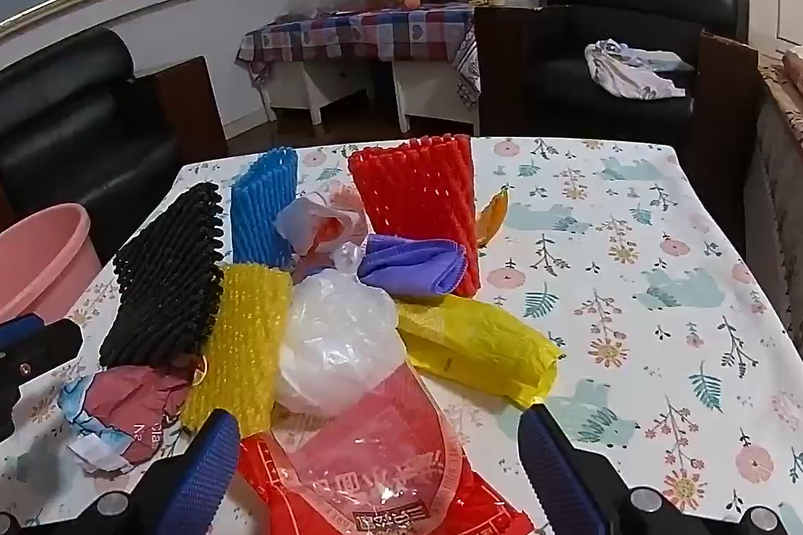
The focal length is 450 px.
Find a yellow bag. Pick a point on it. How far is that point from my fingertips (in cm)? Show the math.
Where the fingertips would meet: at (384, 419), depth ≈ 12.9 cm
Yellow bag: at (472, 343), depth ≈ 19.7 cm
Ahead = object depth - fingertip depth = 19.7 - 12.9 = 6.8 cm
Right of the fingertips ≈ 4.0 cm
Down from the fingertips ≈ -1.5 cm
Distance = sqrt(ahead^2 + right^2 + down^2) = sqrt(6.8^2 + 4.0^2 + (-1.5)^2) = 8.0 cm
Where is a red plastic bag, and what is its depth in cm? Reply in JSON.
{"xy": [379, 507], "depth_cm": 16.1}
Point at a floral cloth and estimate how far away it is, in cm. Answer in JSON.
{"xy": [681, 376], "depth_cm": 19.5}
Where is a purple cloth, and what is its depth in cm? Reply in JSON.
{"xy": [395, 265], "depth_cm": 22.5}
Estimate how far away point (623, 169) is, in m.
0.357
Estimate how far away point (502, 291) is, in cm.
26.4
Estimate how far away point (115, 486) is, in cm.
18.8
